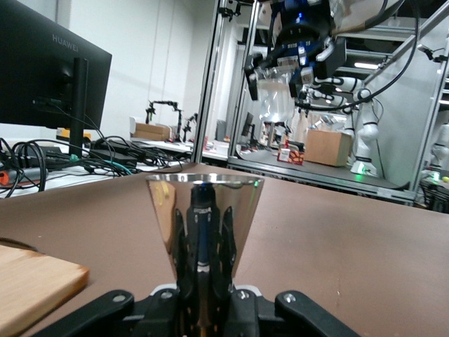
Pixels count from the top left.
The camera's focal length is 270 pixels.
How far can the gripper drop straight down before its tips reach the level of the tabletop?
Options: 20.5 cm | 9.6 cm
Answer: 9.6 cm
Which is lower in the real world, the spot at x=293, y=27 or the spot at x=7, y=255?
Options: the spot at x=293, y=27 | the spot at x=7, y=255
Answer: the spot at x=7, y=255
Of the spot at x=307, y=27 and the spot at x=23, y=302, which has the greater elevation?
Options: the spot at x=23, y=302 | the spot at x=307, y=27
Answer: the spot at x=307, y=27
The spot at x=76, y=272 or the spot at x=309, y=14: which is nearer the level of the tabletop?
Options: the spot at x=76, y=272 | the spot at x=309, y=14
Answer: the spot at x=76, y=272
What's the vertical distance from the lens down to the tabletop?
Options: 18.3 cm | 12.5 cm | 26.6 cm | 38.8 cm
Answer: 18.3 cm
